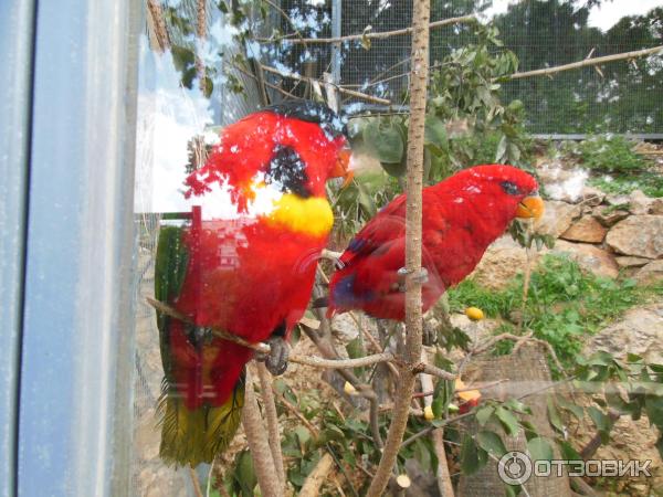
The distance between the camera and the spot at pixel column 283, row 238 comes out to 0.44 meters.
The photo places the wooden stick @ column 294, row 357 at a depth of 0.47 meters.
In camera coordinates, the red parrot @ column 241, row 264 has a depth of 0.44 meters.
